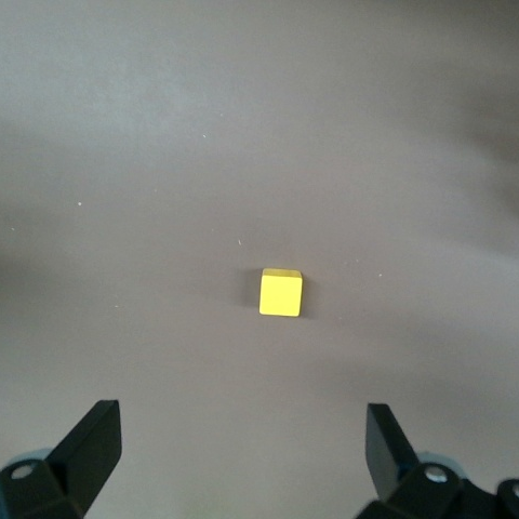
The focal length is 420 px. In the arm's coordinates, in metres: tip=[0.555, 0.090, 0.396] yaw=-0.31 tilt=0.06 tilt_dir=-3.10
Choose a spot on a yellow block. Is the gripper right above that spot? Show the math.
Yellow block: at (280, 285)
Spot straight below the gripper: (281, 264)
Offset right in the picture ≈ 0.000 m
Offset up in the picture ≈ -0.020 m
Picture right, in the arm's axes = (cos(yaw), sin(yaw)) = (cos(-0.31), sin(-0.31)) = (0.952, -0.305)
Picture up, in the arm's axes = (-sin(yaw), cos(yaw)) = (0.305, 0.952)
Move = offset right × picture right + offset up × picture up = 0.000 × (0.952, -0.305) + (-0.020) × (0.305, 0.952) = (-0.006, -0.019) m
New position = tip + move = (0.555, 0.090) + (-0.006, -0.019) = (0.549, 0.071) m
Length of the move = √((-0.006)² + (-0.019)²) = 0.01992 m
Lined up (within 0.02 m)? 0.01992 < 0.02, so yes
